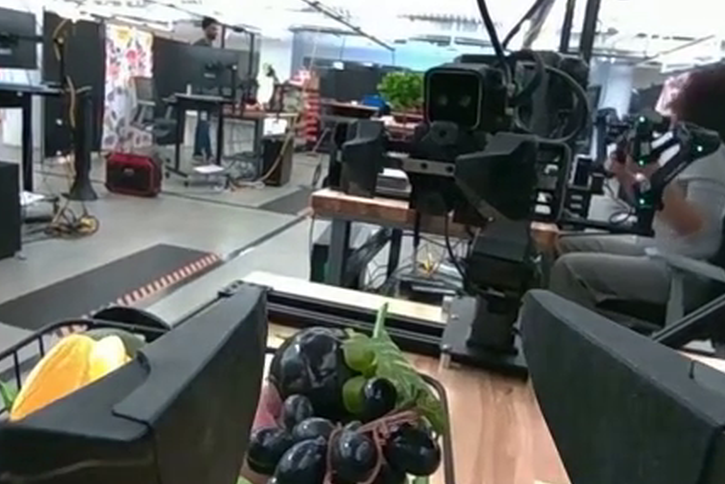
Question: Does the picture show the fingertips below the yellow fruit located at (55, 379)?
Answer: no

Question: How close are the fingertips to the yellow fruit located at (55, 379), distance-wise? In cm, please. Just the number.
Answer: 23.5

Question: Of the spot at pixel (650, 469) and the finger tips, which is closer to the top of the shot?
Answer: the finger tips

